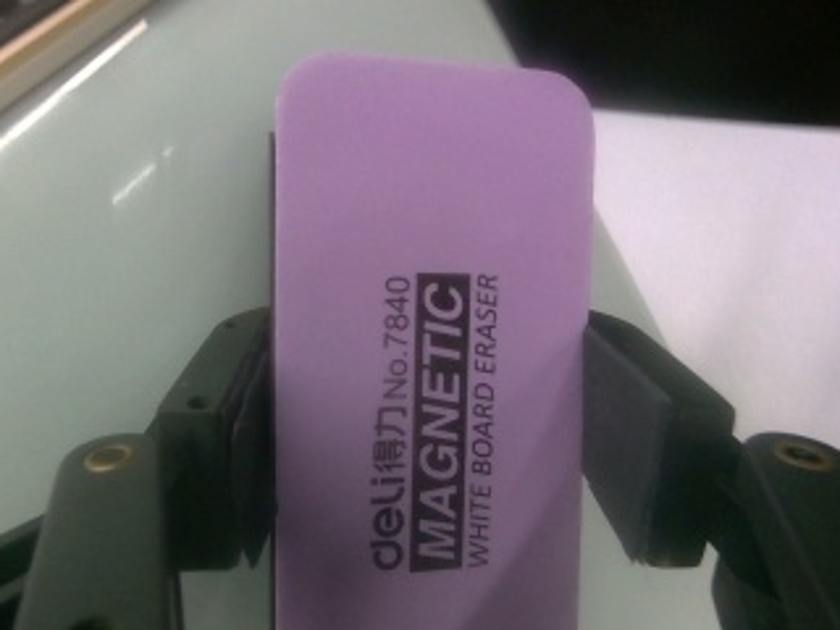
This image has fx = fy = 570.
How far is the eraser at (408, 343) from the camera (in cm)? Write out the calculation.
Real span ~ 4.4 cm
Edge pixels: (275, 341), (582, 347)
Apparent span = sqrt((582 - 275)**2 + (347 - 341)**2) = 307 px
Depth = focal length * real span / apparent span = 570 * 4.4 / 307 = 8.2 cm
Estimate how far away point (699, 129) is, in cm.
43.2
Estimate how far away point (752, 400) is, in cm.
29.4
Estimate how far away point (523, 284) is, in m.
0.08
